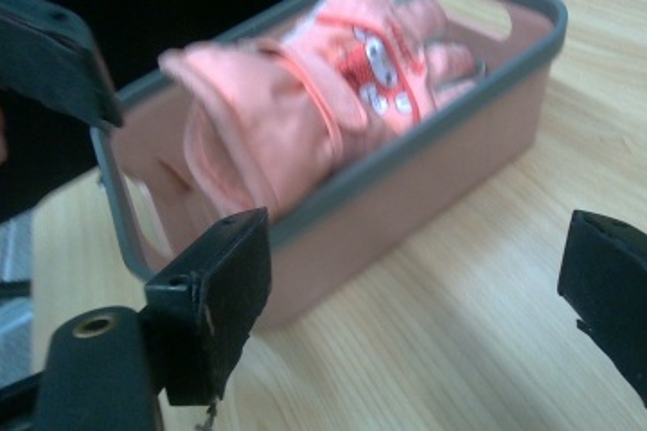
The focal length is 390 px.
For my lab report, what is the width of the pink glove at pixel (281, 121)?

~0.076 m

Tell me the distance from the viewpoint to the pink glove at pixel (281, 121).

~0.160 m

